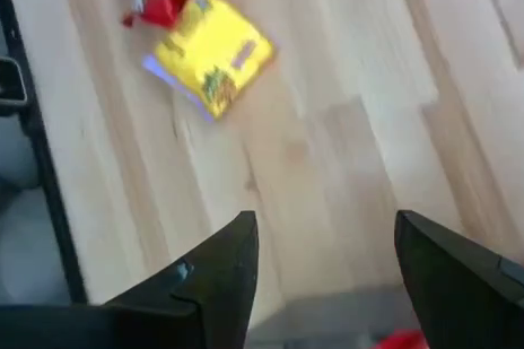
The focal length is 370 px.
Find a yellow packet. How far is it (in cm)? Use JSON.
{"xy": [215, 52], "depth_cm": 24.8}
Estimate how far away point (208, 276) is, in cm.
6.7
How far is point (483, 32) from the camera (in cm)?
20.8
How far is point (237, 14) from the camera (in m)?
0.256
